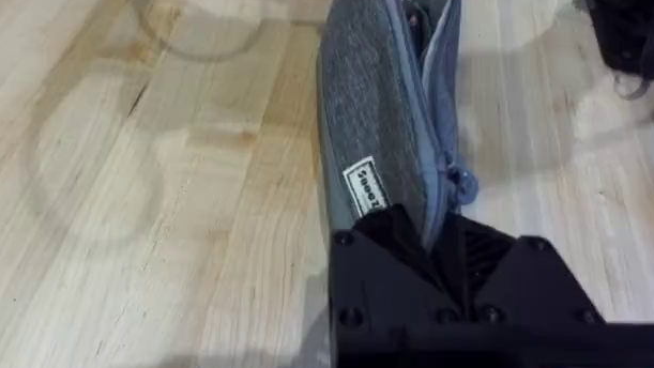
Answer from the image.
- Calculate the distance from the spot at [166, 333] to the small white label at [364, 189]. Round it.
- about 0.13 m
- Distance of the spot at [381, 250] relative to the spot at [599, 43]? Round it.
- about 0.36 m
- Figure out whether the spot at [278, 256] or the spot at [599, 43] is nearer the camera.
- the spot at [278, 256]
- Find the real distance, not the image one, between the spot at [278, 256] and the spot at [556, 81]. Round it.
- about 0.29 m
